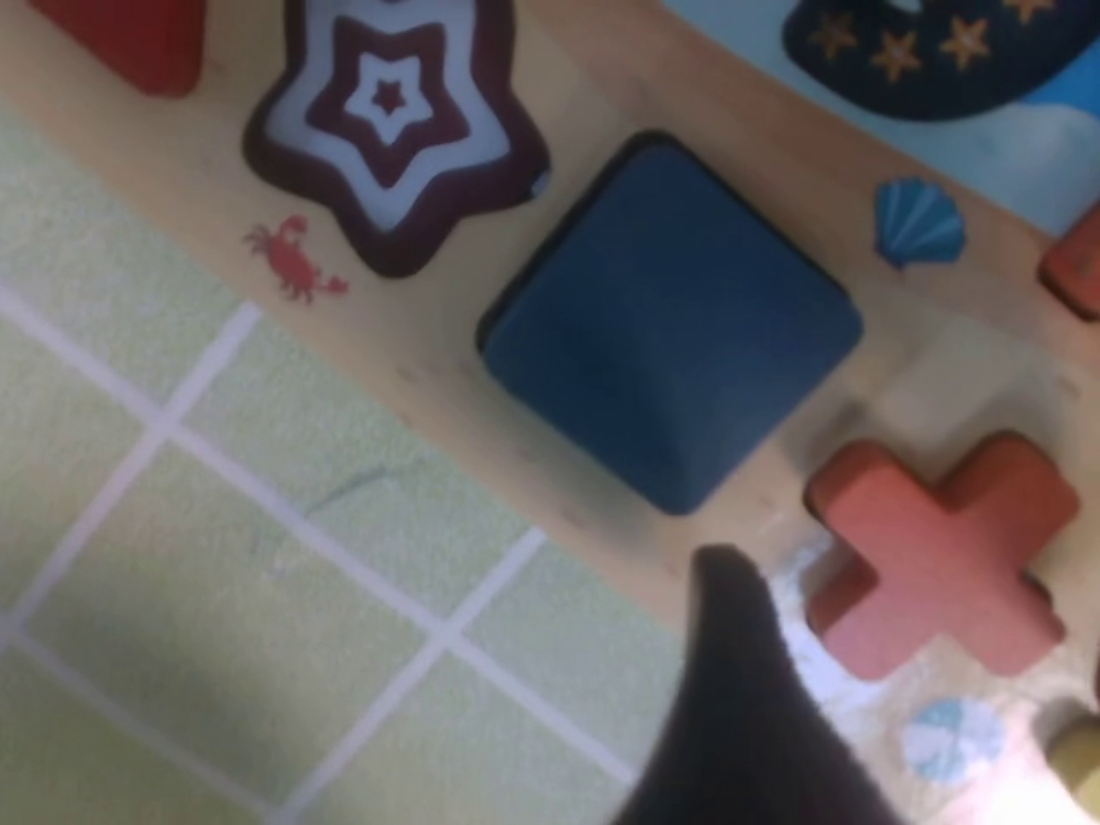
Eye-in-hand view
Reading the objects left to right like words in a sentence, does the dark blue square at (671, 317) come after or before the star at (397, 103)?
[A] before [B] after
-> [B]
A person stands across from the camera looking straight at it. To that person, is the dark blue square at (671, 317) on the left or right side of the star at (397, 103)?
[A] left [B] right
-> [A]
